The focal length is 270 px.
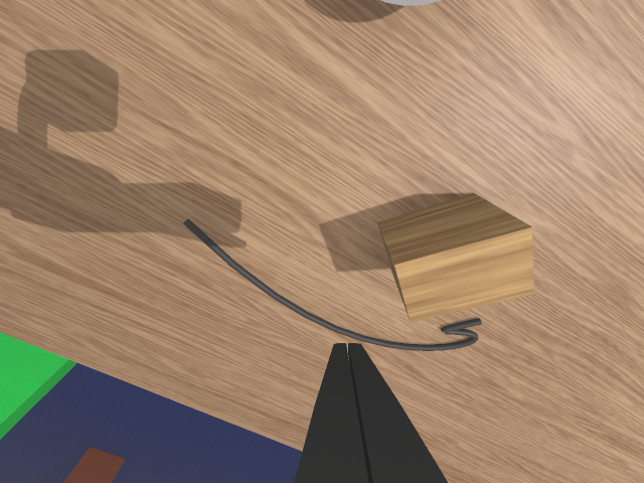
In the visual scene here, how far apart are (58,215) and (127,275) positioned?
0.072 metres

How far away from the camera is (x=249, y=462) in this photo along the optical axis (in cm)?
209.7

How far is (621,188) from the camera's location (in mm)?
207

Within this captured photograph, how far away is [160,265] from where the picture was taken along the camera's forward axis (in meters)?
0.252

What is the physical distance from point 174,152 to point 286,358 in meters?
0.229

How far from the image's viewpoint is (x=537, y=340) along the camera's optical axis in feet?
0.902

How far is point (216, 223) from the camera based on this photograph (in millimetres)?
232

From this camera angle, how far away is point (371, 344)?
11.23 inches

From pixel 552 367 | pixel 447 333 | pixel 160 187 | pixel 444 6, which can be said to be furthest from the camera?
pixel 552 367

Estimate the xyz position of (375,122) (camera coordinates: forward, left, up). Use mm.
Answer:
(193, -38, 85)

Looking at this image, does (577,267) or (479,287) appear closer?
(479,287)

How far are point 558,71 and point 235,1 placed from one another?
210 millimetres

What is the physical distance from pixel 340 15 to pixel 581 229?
0.245m

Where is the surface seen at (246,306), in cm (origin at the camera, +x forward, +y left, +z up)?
(26.9, 7.5, -6.4)

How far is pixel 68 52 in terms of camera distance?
18.2 cm

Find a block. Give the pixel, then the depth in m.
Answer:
[458, 257], 0.160 m

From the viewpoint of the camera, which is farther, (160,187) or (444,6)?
(160,187)

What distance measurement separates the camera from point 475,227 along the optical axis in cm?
16.9
